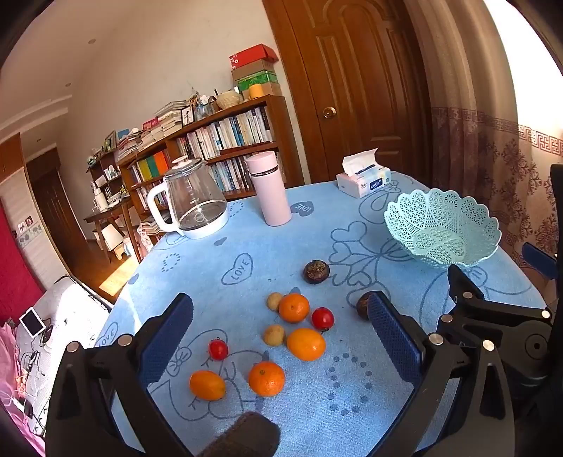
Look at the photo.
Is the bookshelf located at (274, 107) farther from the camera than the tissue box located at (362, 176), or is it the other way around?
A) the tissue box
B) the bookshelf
B) the bookshelf
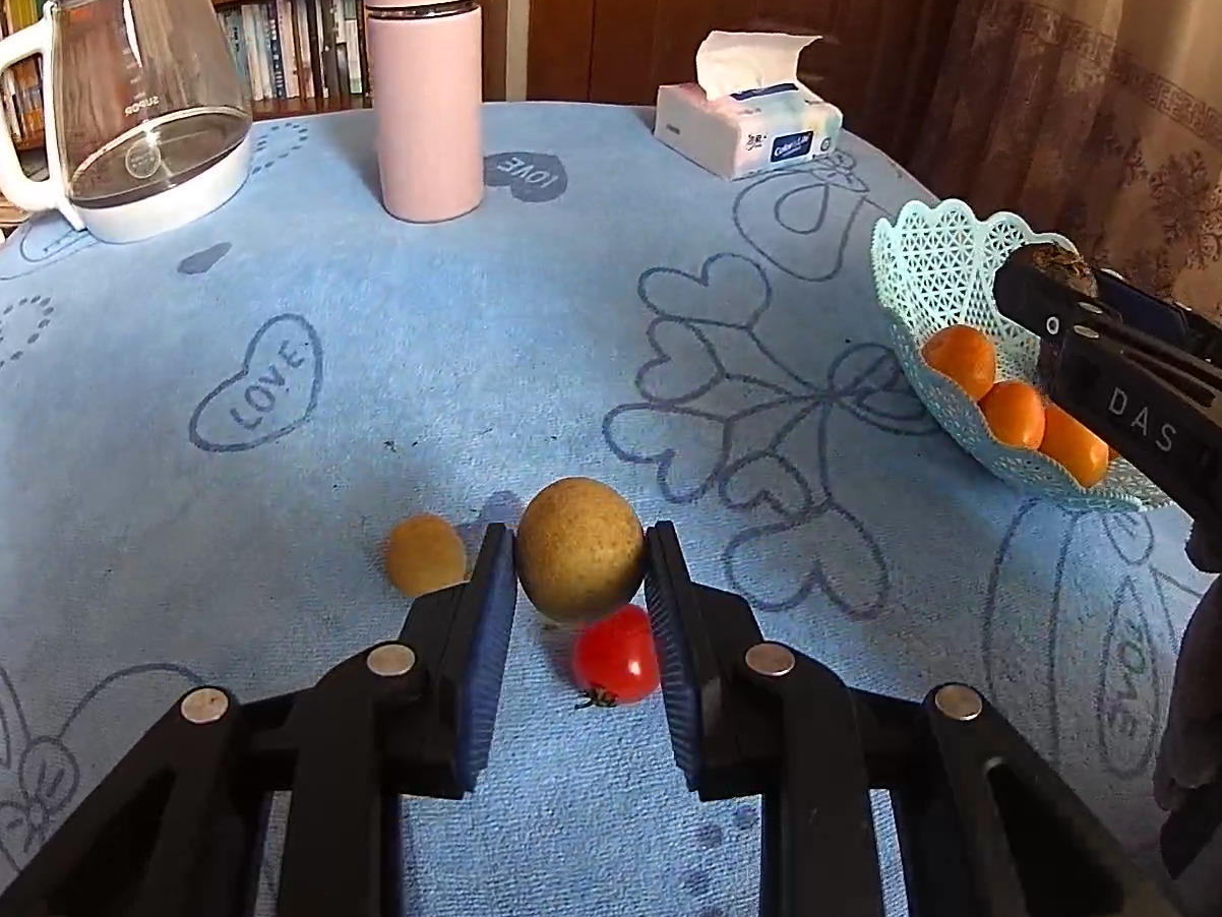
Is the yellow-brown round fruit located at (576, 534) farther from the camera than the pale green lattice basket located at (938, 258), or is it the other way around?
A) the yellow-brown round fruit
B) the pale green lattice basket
B) the pale green lattice basket
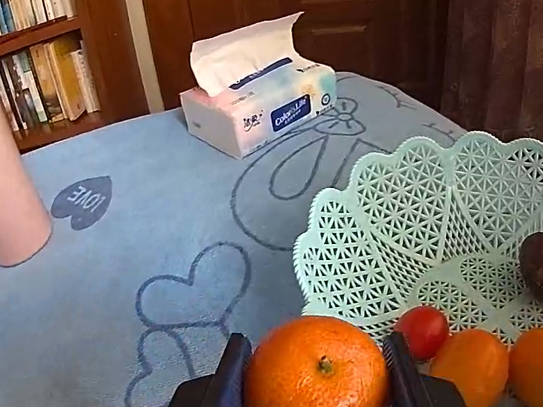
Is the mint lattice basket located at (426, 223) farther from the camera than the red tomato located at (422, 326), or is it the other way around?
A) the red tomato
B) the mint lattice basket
B) the mint lattice basket
